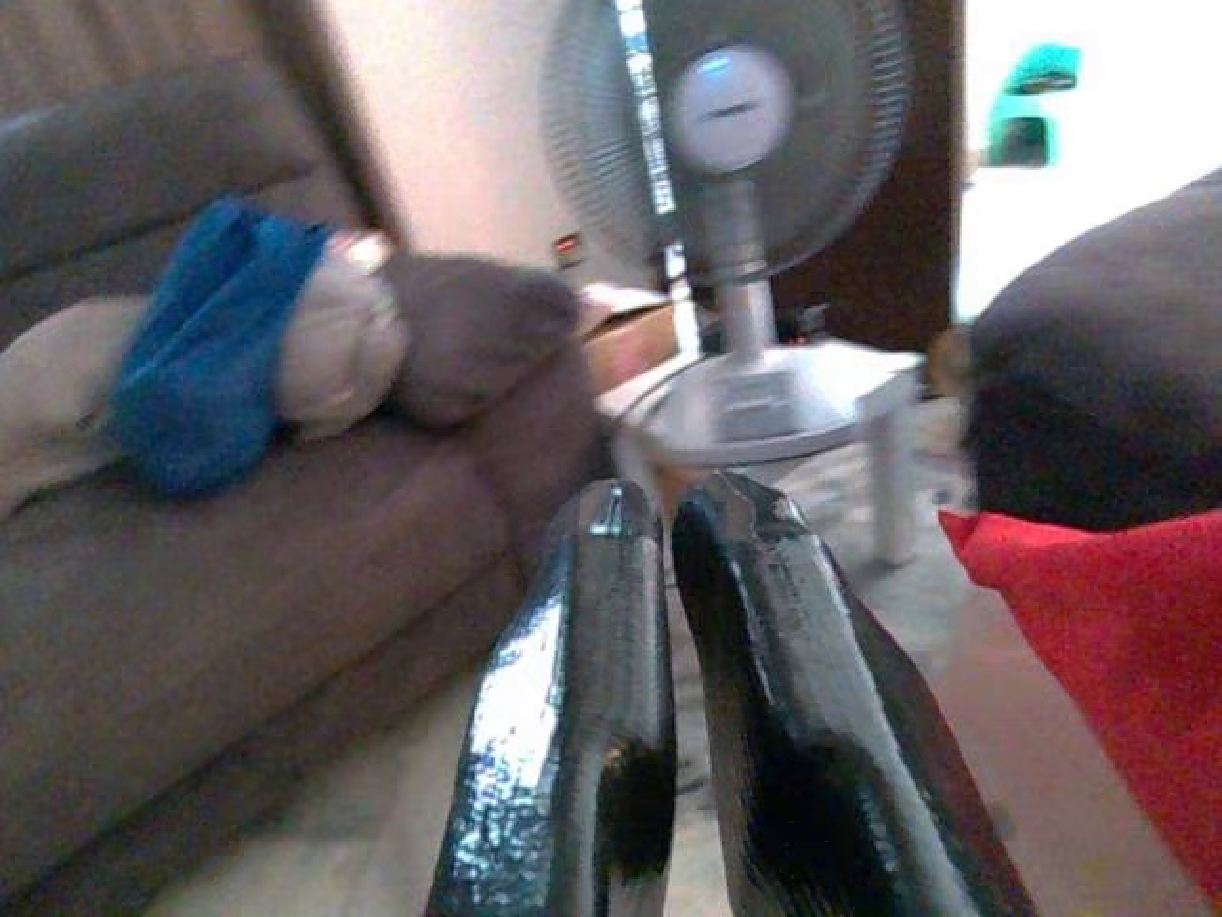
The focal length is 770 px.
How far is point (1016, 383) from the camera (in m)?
0.673
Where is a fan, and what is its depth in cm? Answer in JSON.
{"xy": [732, 128], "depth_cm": 71.9}
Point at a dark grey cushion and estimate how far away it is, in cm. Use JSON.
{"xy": [485, 319], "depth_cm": 98.3}
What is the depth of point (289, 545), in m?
0.900
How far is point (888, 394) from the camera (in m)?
1.042
